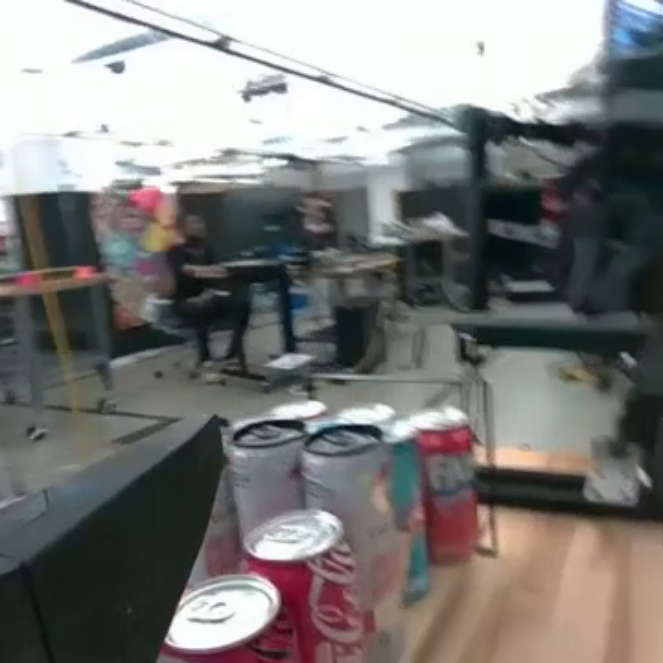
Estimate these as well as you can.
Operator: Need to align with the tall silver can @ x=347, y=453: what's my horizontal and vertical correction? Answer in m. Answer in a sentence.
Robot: For the TCP to aim directly at the tall silver can @ x=347, y=453, the required in-plane correction is 0.035 meters left and 0.139 meters down.
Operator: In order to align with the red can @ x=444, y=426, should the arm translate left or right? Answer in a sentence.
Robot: The red can @ x=444, y=426 is positioned to the gripper's right.
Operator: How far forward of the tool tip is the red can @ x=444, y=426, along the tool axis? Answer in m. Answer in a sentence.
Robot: The axial distance from the jaws to the red can @ x=444, y=426 is 0.348 meters.
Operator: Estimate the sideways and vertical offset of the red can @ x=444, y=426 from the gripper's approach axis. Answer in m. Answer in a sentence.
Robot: To center the red can @ x=444, y=426 on the tool axis, the gripper moves 0.037 meters right and 0.185 meters down.
